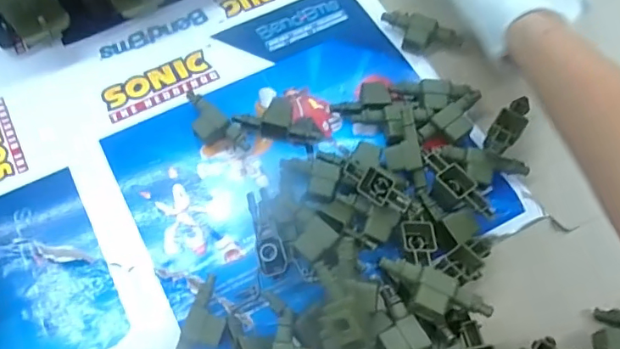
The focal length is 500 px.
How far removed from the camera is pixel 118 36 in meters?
0.44

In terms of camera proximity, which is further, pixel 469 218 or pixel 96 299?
pixel 469 218

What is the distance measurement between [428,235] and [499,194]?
0.08m

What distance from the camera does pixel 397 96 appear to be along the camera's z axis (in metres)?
0.41

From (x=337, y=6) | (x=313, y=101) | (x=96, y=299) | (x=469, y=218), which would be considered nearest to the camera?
(x=96, y=299)

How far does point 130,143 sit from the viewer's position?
1.273 ft

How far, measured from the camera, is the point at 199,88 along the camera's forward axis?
1.366 ft

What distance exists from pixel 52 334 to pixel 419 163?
0.28 metres

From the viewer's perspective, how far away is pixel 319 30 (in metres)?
0.45

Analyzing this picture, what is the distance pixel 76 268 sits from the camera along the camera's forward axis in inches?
13.21

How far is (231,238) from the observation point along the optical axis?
0.35 metres

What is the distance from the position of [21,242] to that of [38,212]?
2.5 centimetres

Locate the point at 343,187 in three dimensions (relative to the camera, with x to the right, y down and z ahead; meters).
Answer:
(0.023, 0.009, 0.361)

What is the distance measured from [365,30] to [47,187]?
29.5 cm

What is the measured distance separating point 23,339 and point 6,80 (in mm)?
223

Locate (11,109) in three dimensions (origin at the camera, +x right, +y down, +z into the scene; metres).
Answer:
(-0.247, -0.054, 0.395)

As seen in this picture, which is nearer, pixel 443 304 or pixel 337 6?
pixel 443 304

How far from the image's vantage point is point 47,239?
1.126ft

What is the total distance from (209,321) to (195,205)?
93 mm

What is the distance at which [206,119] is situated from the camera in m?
0.38

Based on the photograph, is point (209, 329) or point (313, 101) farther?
point (313, 101)

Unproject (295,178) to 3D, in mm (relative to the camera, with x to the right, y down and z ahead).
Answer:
(-11, 3, 365)

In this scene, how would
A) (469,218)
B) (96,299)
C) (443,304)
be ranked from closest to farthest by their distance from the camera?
(443,304)
(96,299)
(469,218)
